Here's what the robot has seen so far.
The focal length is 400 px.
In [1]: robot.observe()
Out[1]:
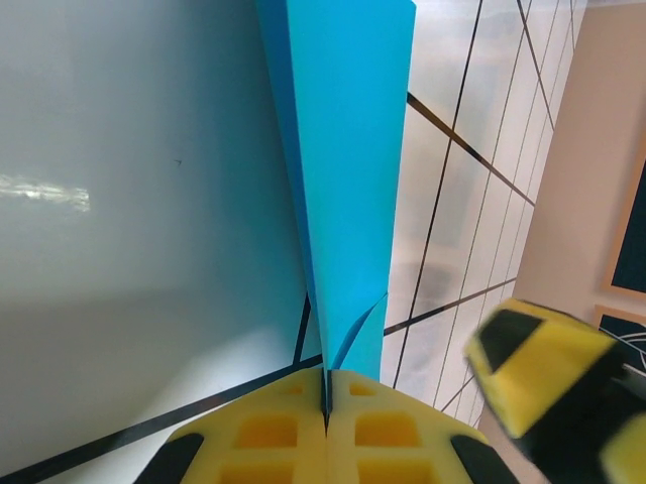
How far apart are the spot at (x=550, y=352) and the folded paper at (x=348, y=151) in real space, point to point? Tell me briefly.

Somewhere around 11.4cm.

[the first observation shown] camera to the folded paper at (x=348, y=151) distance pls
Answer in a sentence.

The folded paper at (x=348, y=151) sits about 11.9cm away.

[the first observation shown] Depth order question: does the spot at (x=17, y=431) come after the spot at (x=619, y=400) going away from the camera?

nope

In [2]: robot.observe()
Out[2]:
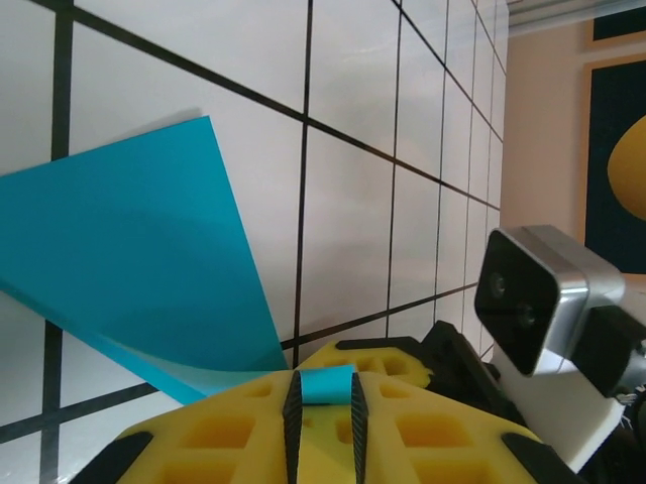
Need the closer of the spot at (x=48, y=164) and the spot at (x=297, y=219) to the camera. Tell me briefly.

The spot at (x=48, y=164), it seems.

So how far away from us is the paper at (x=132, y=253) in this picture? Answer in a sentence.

It's 11.3cm away.

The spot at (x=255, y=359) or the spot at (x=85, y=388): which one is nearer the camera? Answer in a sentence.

It's the spot at (x=85, y=388).

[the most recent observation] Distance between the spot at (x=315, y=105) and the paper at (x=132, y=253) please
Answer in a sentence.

It's about 11.1cm.

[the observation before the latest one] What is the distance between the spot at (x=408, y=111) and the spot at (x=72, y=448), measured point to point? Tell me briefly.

approx 14.6cm

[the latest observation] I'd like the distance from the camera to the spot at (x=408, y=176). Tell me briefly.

28.4cm from the camera.

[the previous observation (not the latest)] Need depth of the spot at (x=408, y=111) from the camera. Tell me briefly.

Looks like 15.5cm.

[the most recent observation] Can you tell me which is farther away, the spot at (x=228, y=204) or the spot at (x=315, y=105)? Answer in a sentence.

The spot at (x=315, y=105) is deeper.

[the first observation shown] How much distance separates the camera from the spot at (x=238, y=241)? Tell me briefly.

Depth: 9.6cm.

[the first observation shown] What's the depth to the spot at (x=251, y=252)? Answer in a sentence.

It's about 10.1cm away.

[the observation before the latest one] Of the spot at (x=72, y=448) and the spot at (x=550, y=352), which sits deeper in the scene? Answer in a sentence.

The spot at (x=550, y=352) is the more distant one.

